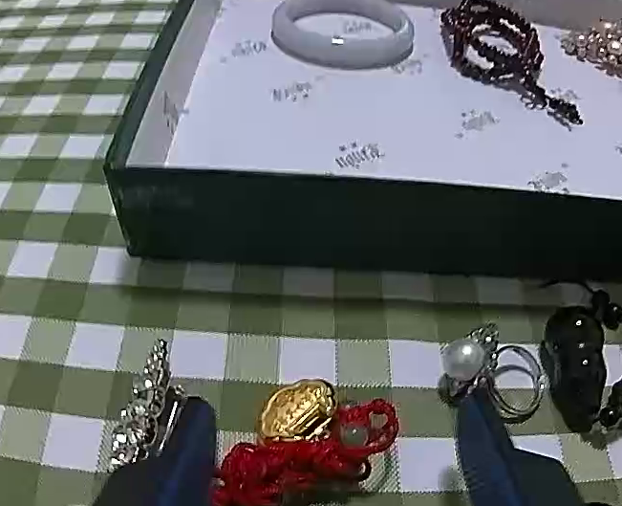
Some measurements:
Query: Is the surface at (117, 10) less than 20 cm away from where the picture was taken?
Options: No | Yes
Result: No
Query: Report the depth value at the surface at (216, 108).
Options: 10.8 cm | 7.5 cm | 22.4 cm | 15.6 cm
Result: 22.4 cm
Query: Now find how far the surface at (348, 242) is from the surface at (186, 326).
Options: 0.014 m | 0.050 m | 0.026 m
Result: 0.050 m
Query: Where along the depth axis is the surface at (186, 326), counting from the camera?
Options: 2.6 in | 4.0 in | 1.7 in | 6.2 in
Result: 6.2 in
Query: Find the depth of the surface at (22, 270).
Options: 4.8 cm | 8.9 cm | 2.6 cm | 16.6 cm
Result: 16.6 cm
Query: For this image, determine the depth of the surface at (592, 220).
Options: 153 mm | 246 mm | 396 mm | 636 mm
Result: 153 mm
